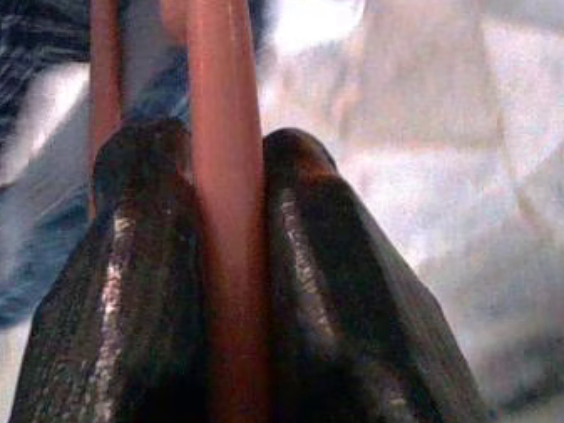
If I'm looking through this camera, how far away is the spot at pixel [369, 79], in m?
Around 0.856 m
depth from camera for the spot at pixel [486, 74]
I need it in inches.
Around 30.7 in
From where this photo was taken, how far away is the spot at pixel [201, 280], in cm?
Around 6.8 cm
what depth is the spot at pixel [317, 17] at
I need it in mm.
Around 857 mm
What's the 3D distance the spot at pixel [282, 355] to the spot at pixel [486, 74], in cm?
Around 76.7 cm
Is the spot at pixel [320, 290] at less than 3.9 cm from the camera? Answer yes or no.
No
